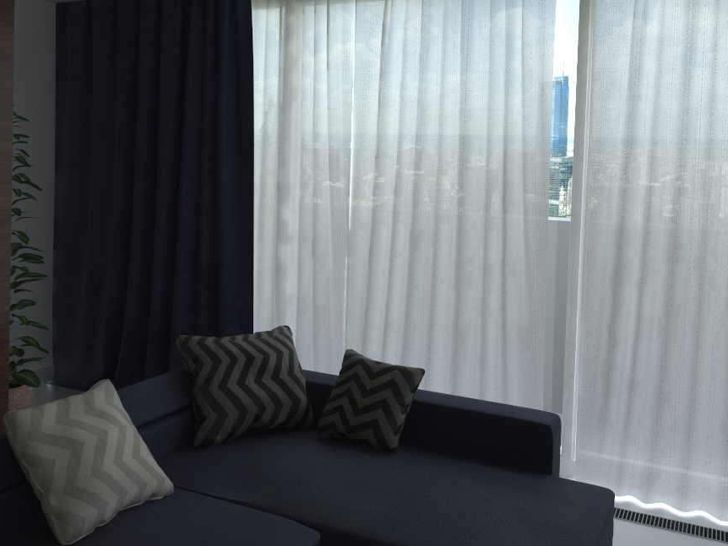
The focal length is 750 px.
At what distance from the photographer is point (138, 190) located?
4.66 meters

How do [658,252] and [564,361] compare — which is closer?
[658,252]

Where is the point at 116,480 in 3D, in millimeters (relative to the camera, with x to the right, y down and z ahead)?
(-829, 689, 2597)

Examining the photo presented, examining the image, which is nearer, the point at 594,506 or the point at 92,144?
the point at 594,506

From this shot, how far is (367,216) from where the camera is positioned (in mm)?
4156

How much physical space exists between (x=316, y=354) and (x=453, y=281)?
94 cm

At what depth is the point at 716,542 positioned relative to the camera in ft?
10.7

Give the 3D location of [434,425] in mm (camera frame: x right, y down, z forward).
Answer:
(310, 665, 3366)

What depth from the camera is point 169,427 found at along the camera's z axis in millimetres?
3217

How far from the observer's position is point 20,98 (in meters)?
4.70

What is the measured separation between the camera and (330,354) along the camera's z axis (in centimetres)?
433

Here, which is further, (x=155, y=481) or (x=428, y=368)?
(x=428, y=368)

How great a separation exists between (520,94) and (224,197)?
6.01ft

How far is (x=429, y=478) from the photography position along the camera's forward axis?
300 cm

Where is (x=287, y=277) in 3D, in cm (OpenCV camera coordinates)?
(-45, 2, 439)

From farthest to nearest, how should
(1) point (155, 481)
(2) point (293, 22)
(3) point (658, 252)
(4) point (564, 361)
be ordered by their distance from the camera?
1. (2) point (293, 22)
2. (4) point (564, 361)
3. (3) point (658, 252)
4. (1) point (155, 481)

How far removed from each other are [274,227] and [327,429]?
148 cm

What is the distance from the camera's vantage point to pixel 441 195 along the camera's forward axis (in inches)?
154

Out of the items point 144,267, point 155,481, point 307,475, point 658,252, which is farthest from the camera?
point 144,267

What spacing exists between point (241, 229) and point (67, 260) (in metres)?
1.42

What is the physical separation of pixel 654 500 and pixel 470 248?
4.76 feet

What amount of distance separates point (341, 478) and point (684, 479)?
1632 millimetres

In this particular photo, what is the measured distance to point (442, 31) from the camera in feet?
12.4
